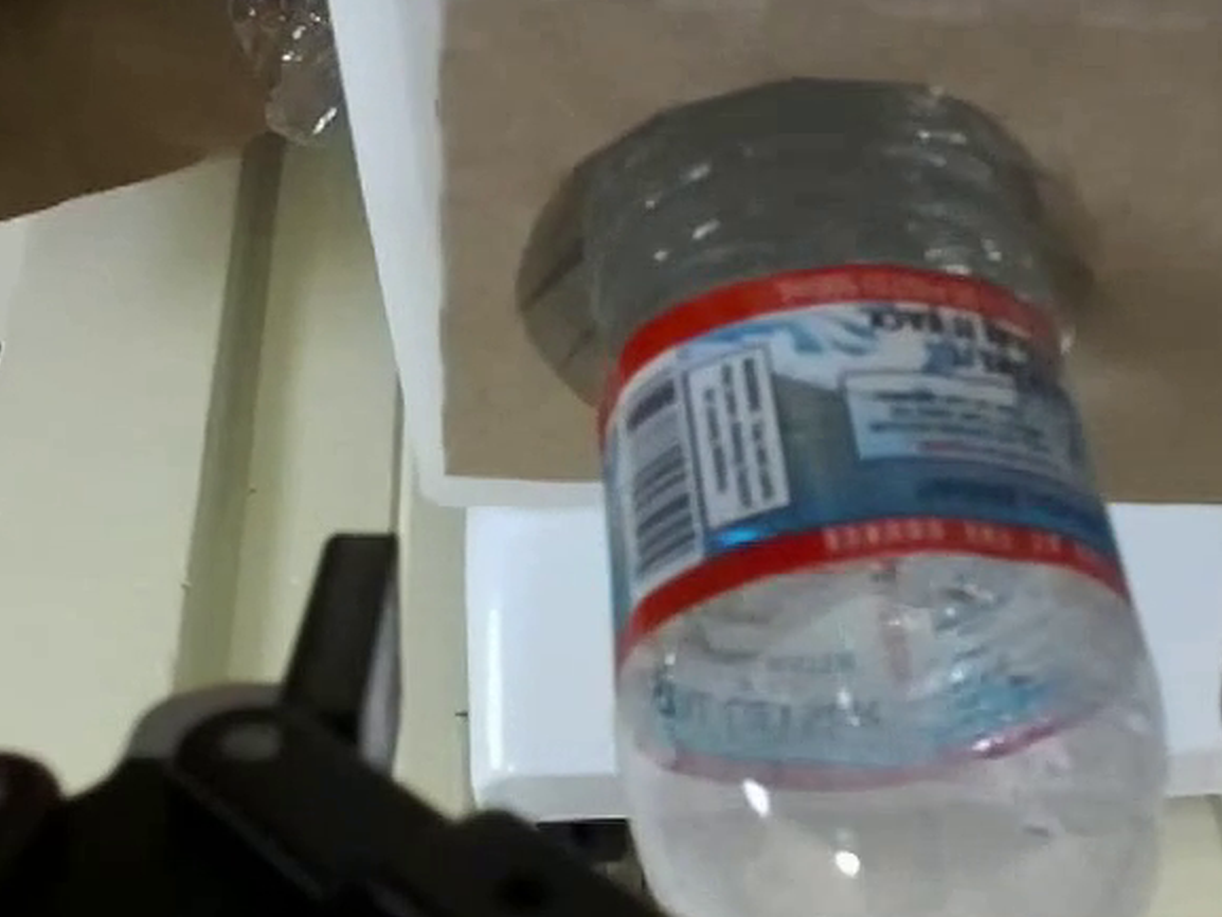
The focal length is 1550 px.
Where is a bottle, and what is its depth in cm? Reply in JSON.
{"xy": [888, 682], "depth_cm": 15.9}
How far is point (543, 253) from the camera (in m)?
0.22
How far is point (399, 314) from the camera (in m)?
0.35
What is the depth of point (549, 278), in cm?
22.1
